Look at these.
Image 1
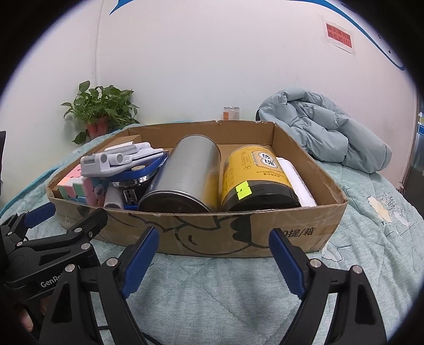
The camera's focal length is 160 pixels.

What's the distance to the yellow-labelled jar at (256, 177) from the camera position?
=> ~14.4 cm
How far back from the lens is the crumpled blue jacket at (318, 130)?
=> ~36.4 cm
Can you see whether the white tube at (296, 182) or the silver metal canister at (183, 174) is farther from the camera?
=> the white tube
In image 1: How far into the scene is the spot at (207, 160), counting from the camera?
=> ~20.6 cm
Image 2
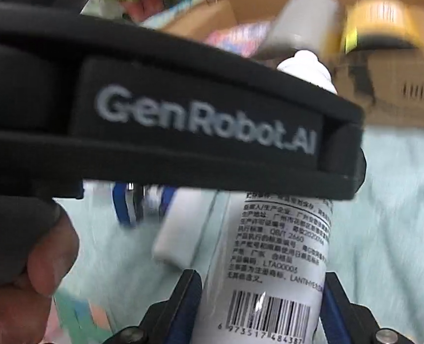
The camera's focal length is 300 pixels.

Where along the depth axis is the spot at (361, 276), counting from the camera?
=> ~16.1 cm
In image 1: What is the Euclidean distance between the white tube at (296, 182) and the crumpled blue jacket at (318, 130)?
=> ~28.4 cm
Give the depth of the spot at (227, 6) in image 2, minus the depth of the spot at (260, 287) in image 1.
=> 35.1 cm
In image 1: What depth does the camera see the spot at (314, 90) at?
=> ~71.4 cm
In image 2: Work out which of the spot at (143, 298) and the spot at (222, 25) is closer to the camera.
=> the spot at (143, 298)
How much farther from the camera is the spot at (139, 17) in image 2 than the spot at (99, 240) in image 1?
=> 76.0 cm
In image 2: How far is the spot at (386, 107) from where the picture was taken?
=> ~20.5 cm
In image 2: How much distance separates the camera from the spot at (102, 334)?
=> ~19.9 cm
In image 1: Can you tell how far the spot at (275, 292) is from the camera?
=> ~12.2 cm
